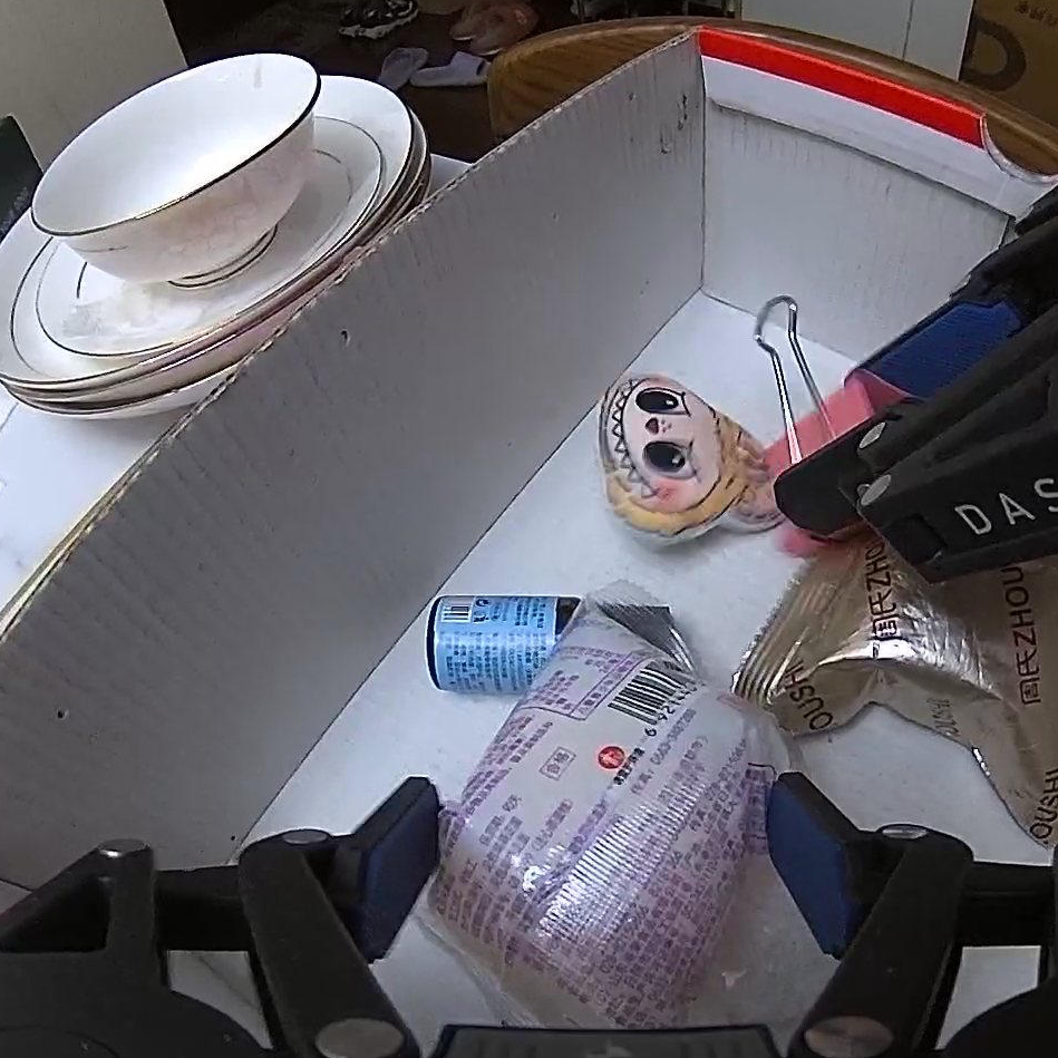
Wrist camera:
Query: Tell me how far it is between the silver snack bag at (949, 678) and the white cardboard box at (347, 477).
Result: About 14.6 cm apart.
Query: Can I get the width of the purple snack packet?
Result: Approximately 5.2 cm.
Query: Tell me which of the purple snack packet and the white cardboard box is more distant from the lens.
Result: The white cardboard box is more distant.
